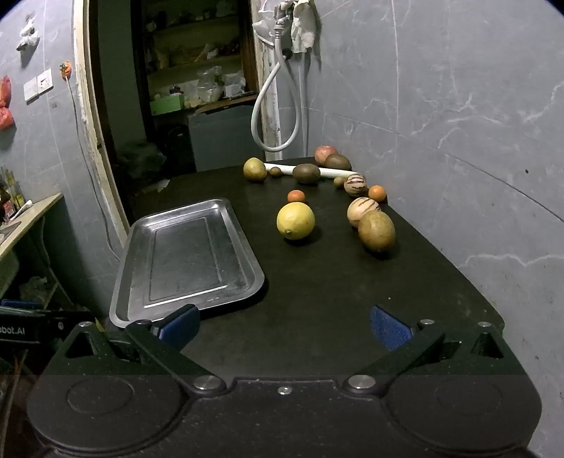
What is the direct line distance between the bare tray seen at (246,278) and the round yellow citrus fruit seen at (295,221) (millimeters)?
Just about 108mm.
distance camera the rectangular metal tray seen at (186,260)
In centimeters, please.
Depth: 38.6cm.
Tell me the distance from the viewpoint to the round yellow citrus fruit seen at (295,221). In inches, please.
The depth is 15.0in.
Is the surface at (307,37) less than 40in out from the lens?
Yes
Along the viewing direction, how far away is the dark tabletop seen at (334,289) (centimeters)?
It's about 31.9cm away.
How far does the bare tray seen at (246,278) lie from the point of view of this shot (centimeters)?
The depth is 34.0cm.
